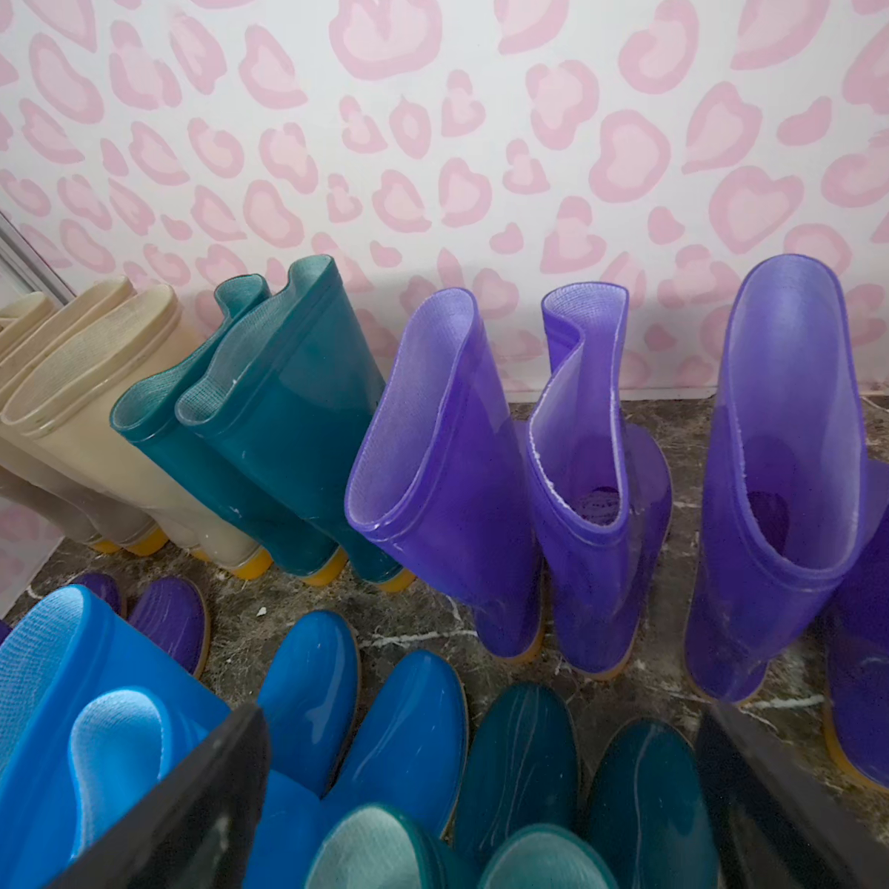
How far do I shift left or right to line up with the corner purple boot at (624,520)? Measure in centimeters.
Right: 5.7cm.

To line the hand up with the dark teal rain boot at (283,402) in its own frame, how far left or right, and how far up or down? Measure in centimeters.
Left: 13.6cm; down: 3.9cm.

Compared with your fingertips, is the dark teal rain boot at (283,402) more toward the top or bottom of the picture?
Top.

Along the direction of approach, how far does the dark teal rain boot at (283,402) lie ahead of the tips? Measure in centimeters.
Approx. 25.5cm.

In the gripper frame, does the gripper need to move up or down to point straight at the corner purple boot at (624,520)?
Down.

